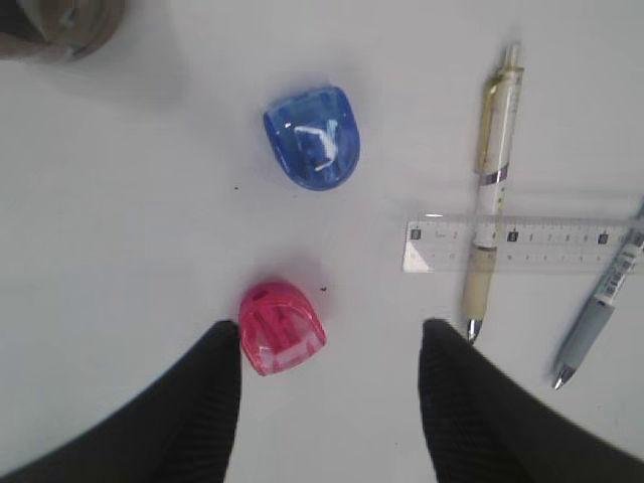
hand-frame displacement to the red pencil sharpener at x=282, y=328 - 2.1 centimetres to the left; 5.2 centimetres down; 9.3 centimetres forward
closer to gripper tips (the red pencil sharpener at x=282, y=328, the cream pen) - The red pencil sharpener
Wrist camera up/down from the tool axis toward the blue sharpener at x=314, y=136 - Up
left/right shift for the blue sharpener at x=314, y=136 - 0.6 centimetres to the left
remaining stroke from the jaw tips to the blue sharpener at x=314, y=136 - 10.0 centimetres
